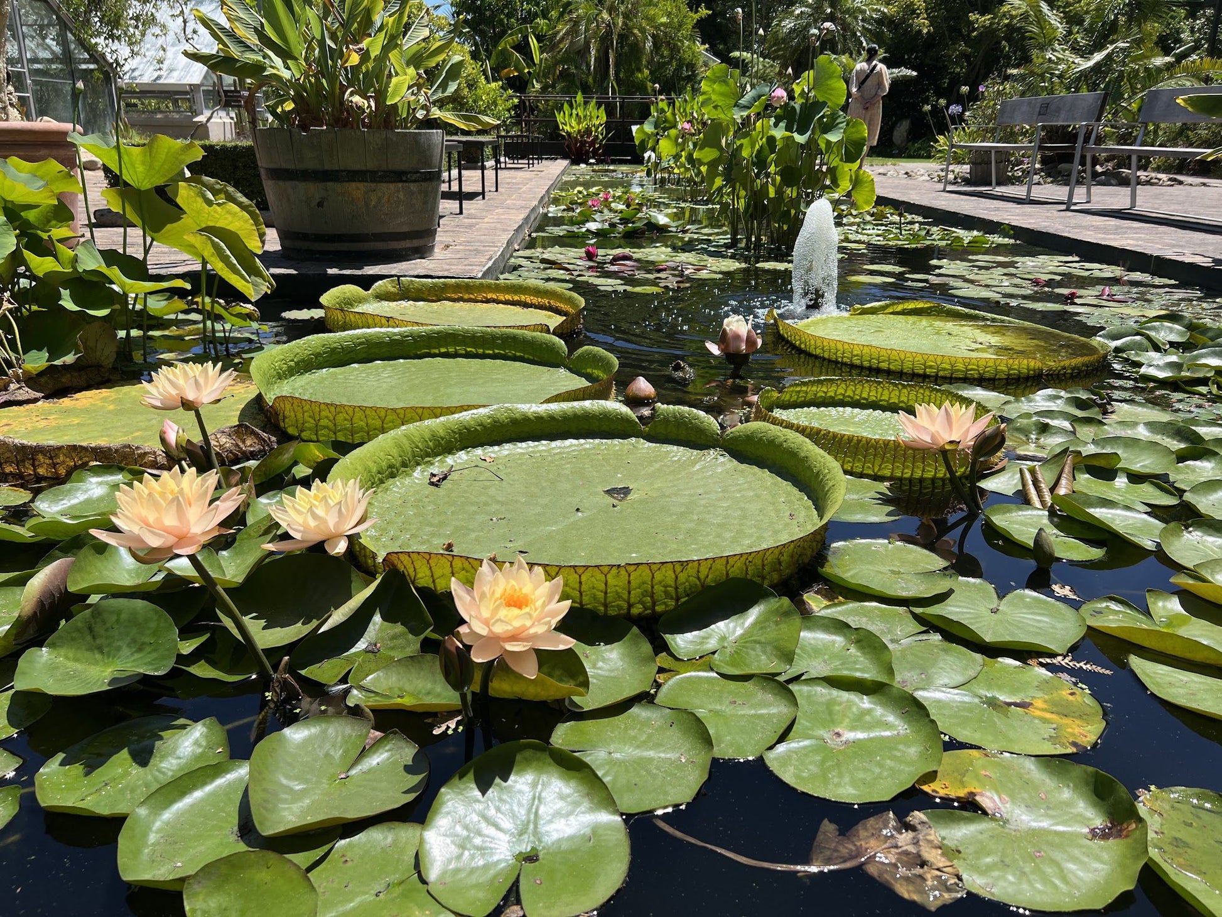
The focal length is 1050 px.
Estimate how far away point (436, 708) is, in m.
1.540
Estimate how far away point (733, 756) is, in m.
1.499
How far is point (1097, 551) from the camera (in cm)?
194.8
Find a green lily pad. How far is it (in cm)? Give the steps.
Position in the image: (202, 829)
Edges: (118, 839), (339, 829)
Span in pixels = √((339 - 118)² + (839 - 829)²) = 221 px
Real span ≈ 28.8 cm
Depth = focal length · real span / span in pixels = 1050 · 28.8 / 221 = 136.8 cm
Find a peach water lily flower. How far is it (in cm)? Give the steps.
Position in the image: (169, 515)
Edges: (91, 534), (245, 494)
Span in pixels = √((245 - 91)² + (534 - 494)²) = 159 px
Real span ≈ 21.5 cm
Depth = focal length · real span / span in pixels = 1050 · 21.5 / 159 = 142.0 cm
